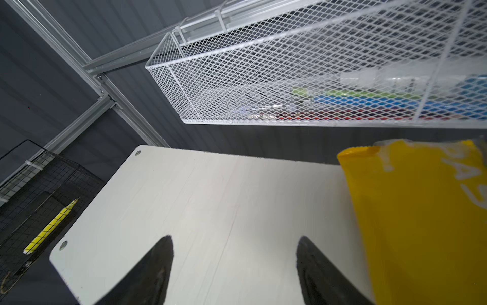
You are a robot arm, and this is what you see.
Q1. How far past the fingertips, in the pointing direction, is the yellow bag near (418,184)? Tell me briefly.
A1. Looks like 2.4 cm.

Q2. The yellow bag, left of the hand or right of it? Tell me briefly.
A2. Easy: right.

